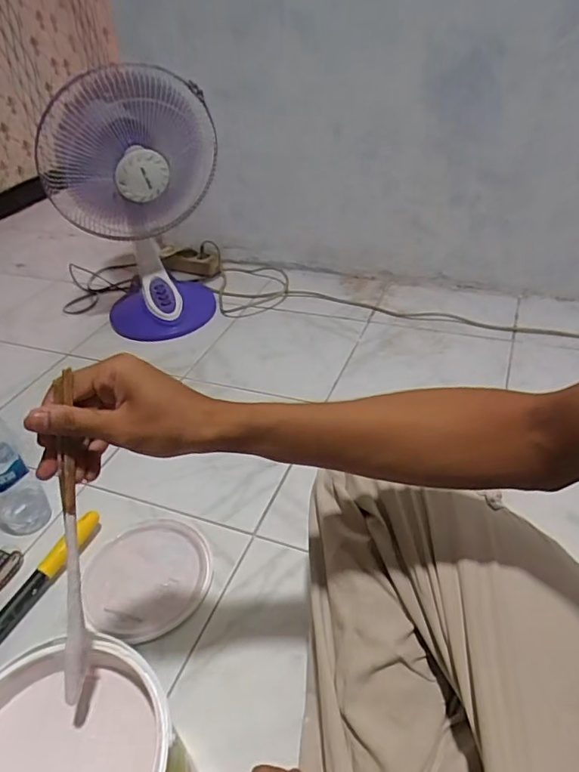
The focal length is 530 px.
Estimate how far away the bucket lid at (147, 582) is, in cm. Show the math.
Endpoints: (82, 581), (211, 581)
True size ≈ 17.2 cm
Size in the image = 211 - 82 = 129 px
Depth = focal length × true size / size in the image = 530 × 17.2 / 129 = 70.7 cm
